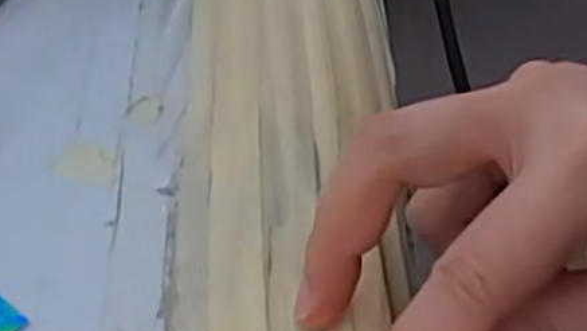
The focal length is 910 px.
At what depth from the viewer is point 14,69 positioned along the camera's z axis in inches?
11.97

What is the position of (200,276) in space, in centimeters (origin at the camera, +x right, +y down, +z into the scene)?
(-2.4, 2.9, 23.9)

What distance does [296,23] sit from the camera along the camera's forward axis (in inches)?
12.16

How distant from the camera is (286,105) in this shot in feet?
0.91

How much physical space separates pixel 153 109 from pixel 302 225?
0.227 ft

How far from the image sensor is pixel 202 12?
12.45 inches

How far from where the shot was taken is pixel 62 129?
0.925 ft

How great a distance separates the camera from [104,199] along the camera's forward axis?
262mm

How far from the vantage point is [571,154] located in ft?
0.64

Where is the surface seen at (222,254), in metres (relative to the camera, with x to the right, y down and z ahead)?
(-0.019, 0.023, 0.241)

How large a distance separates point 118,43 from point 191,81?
0.04 m

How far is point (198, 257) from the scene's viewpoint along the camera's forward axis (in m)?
0.24

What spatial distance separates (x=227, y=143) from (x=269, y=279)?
0.05 m

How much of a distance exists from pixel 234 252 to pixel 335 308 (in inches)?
1.34

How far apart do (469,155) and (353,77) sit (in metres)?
0.09

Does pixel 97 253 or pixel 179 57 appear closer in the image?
pixel 97 253

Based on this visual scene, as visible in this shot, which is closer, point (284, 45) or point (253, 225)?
point (253, 225)

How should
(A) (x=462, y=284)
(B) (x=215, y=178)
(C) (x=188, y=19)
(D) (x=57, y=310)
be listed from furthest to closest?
1. (C) (x=188, y=19)
2. (B) (x=215, y=178)
3. (D) (x=57, y=310)
4. (A) (x=462, y=284)

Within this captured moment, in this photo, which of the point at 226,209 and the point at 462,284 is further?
the point at 226,209

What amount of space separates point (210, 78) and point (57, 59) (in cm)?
6.0

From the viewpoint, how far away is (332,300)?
0.22m

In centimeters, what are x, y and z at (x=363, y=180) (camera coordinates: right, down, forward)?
(1.6, 0.4, 21.2)

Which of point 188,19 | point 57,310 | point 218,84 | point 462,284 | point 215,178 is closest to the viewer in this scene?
point 462,284
